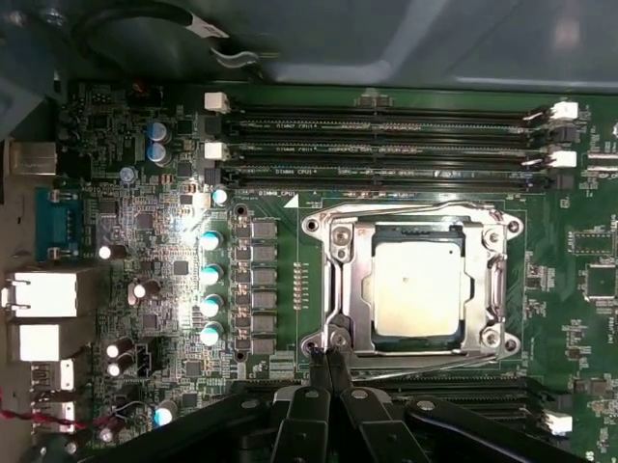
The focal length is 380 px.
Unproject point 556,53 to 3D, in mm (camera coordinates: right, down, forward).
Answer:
(95, -71, 144)

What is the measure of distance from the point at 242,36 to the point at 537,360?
0.20 m

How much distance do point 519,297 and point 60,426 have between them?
0.21 metres

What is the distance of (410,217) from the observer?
176mm

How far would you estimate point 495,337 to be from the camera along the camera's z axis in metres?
0.18

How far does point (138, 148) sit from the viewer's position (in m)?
0.17

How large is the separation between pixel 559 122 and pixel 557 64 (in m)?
0.03

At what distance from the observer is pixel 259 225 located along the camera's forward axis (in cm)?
17.0

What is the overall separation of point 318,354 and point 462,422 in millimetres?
71

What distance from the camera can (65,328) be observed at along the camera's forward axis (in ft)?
0.49

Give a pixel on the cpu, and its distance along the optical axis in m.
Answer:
(417, 287), 0.172 m

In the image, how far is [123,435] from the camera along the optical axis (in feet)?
0.57

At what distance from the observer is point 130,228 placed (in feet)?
0.57

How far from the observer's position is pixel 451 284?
0.17 m

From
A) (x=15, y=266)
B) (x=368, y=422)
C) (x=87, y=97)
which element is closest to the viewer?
(x=368, y=422)

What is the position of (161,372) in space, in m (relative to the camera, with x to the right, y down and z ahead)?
(-0.067, 0.062, 0.176)

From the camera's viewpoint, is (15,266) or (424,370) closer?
(15,266)

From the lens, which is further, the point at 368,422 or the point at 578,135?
the point at 578,135
